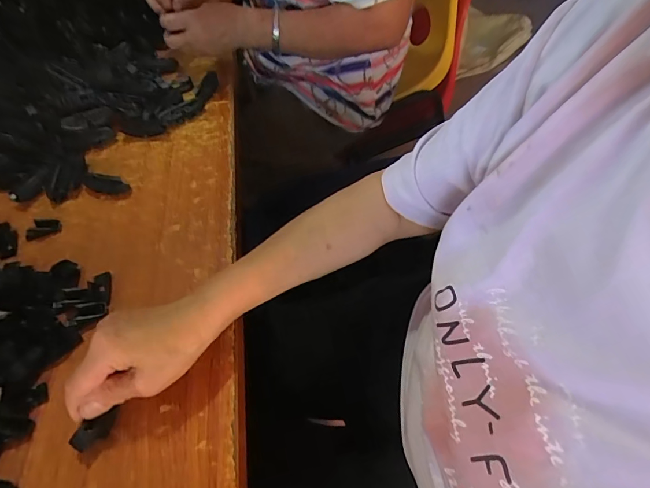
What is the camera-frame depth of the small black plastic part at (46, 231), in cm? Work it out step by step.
Edge pixels: (25, 234), (62, 224)
True size across the line of sight ≈ 4.6 cm
Size in pixels = √((62 − 25)² + (234 − 224)²) = 38 px
Focal length ≈ 400 px
Depth = focal length × true size ÷ size in pixels = 400 × 4.6 ÷ 38 = 48.4 cm
